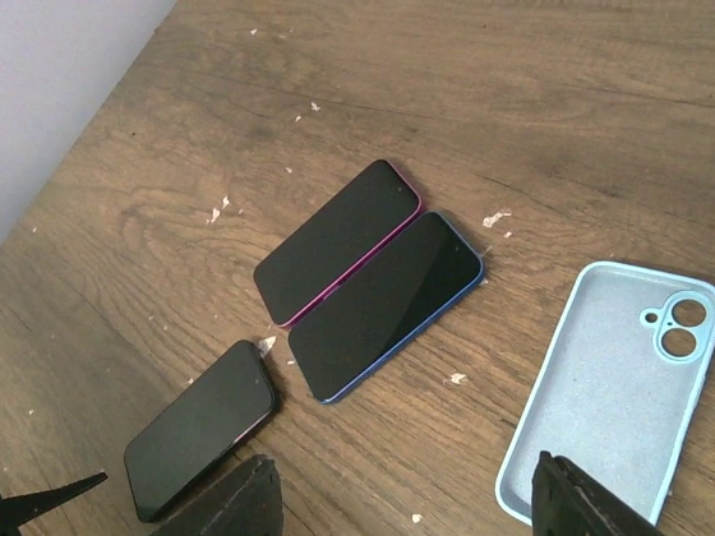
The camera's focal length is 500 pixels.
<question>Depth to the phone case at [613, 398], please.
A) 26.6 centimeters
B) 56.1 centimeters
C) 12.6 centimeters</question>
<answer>A</answer>
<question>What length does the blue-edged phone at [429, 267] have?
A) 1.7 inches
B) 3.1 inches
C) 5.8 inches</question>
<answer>C</answer>
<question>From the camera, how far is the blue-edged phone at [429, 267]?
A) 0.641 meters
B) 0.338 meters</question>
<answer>B</answer>
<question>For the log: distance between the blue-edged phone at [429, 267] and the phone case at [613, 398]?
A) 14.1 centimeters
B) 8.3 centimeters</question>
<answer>A</answer>
